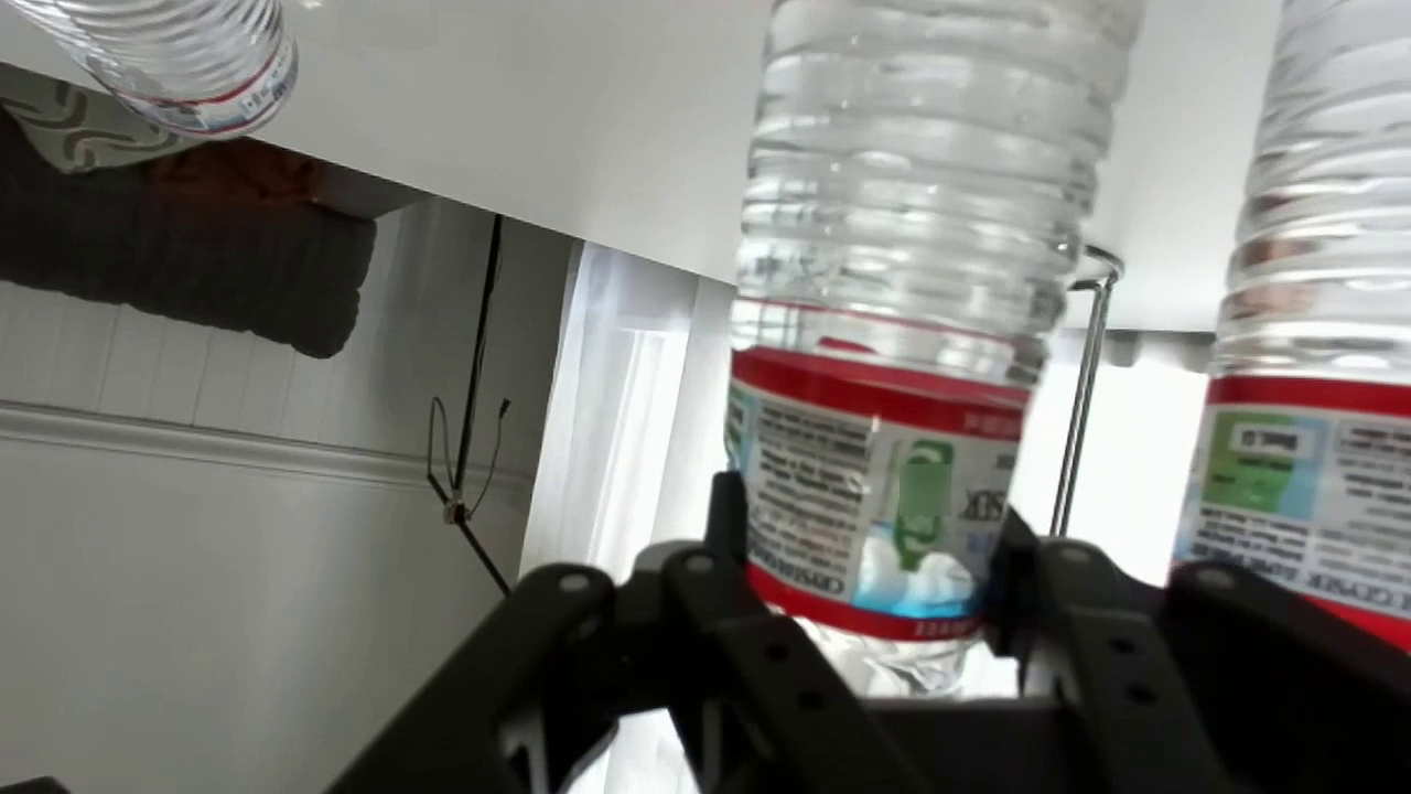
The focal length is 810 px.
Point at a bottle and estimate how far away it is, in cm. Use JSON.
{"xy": [933, 122], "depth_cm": 12.4}
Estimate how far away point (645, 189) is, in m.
0.53
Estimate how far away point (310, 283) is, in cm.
150.3
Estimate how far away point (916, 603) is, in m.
0.13
